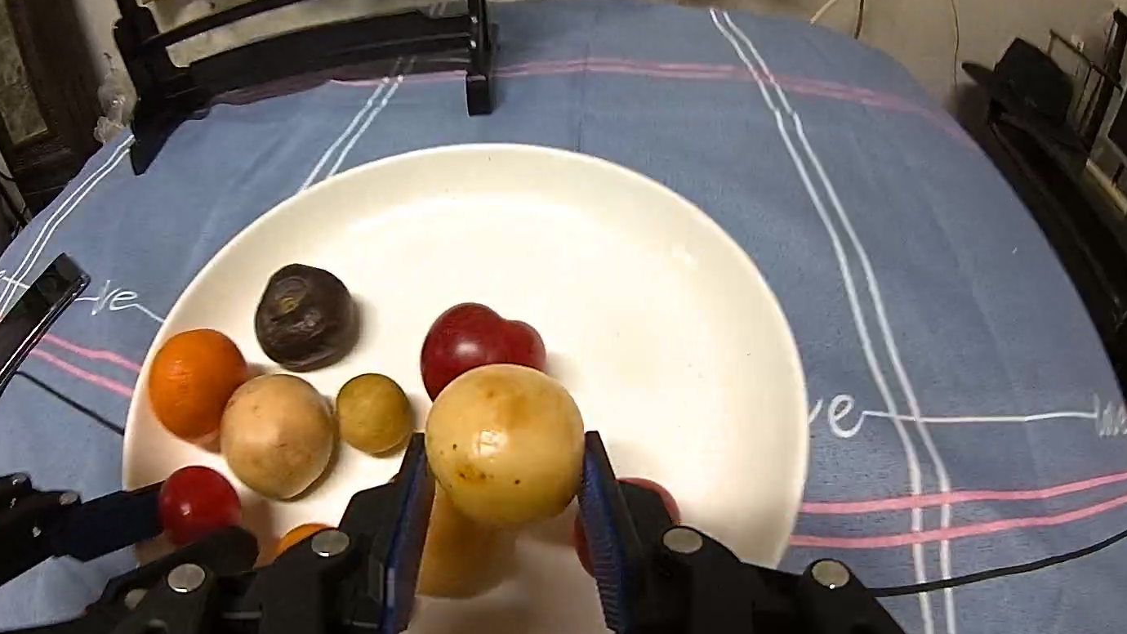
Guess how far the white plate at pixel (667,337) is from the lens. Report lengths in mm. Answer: Approximately 189 mm
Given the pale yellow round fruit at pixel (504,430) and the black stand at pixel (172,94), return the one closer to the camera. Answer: The pale yellow round fruit
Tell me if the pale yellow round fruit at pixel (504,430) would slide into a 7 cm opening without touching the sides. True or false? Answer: True
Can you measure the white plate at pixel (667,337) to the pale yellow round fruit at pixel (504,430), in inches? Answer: Approximately 4.4 in
